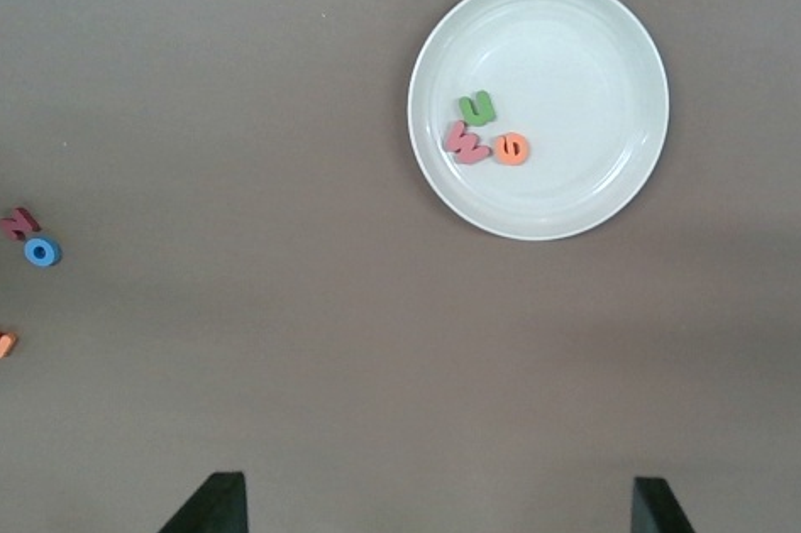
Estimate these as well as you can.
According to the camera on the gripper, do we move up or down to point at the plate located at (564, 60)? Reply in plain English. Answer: Up from the camera's view.
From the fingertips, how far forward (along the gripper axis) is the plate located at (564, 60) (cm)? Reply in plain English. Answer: Something like 36.2 cm.
